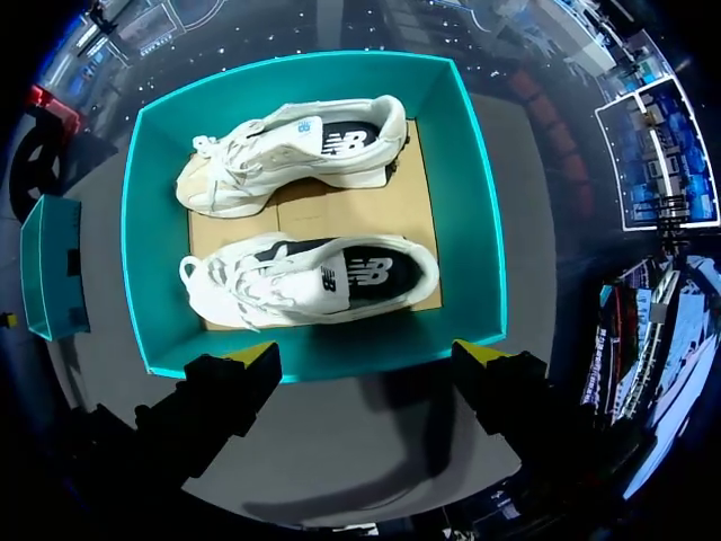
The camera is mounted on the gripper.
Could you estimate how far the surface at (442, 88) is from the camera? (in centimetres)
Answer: 21.7
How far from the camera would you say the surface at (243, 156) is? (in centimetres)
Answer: 19.8
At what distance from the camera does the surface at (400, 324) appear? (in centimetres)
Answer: 27.2
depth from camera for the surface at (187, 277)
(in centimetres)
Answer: 23.4
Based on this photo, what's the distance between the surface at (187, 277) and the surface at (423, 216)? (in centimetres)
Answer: 32.1
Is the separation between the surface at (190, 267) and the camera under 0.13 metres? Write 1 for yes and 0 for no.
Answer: 0
